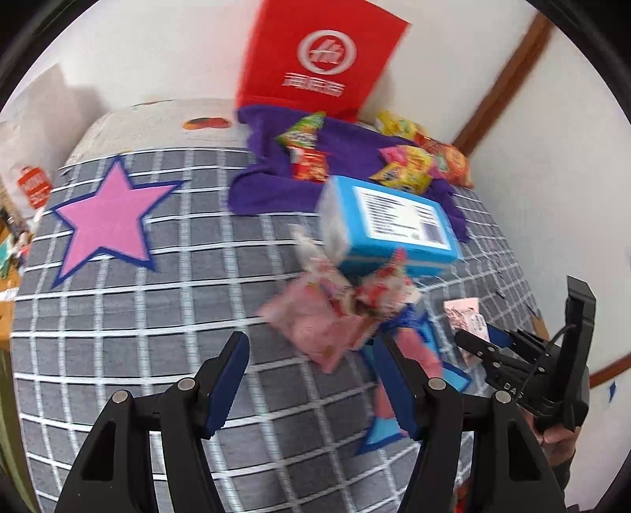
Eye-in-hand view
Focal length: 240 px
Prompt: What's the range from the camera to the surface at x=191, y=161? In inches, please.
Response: 10.0 inches

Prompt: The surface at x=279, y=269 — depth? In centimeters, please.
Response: 22.5 centimeters

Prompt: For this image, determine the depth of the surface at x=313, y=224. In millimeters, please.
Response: 266 millimeters

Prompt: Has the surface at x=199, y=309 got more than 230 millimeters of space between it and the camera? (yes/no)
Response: no

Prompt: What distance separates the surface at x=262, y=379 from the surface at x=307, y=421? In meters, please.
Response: 0.048 meters

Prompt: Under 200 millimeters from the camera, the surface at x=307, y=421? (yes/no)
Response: yes

